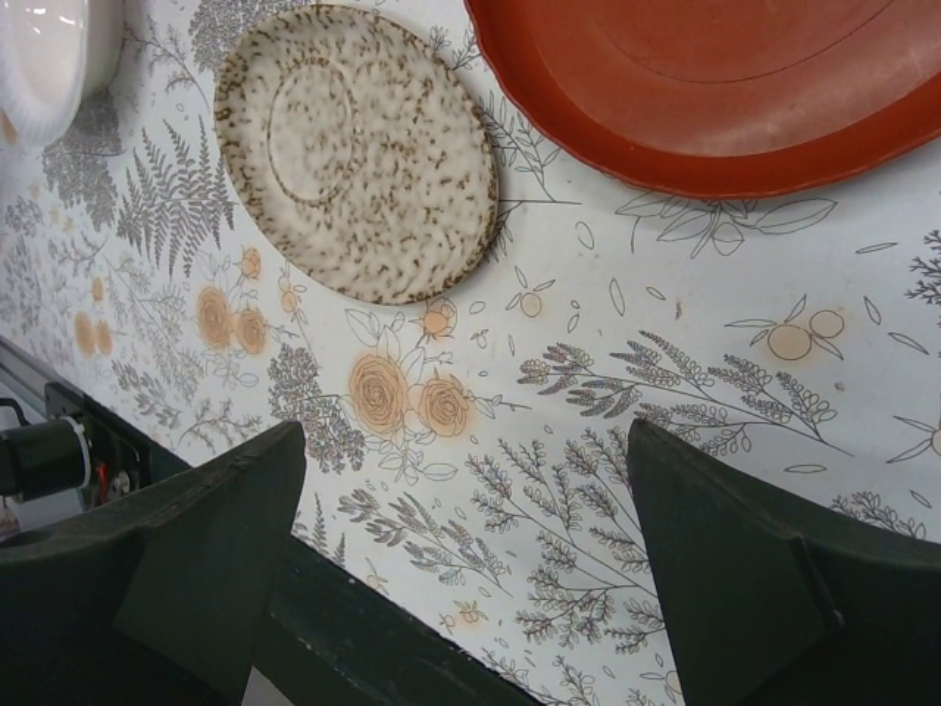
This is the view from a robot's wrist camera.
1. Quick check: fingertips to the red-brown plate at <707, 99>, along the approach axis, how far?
Something like 8.8 centimeters.
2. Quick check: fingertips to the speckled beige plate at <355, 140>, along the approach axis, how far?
Something like 15.7 centimeters.
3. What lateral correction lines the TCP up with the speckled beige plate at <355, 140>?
5.1 centimeters left, more or less.
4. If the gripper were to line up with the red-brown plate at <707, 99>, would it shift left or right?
Right, I think.
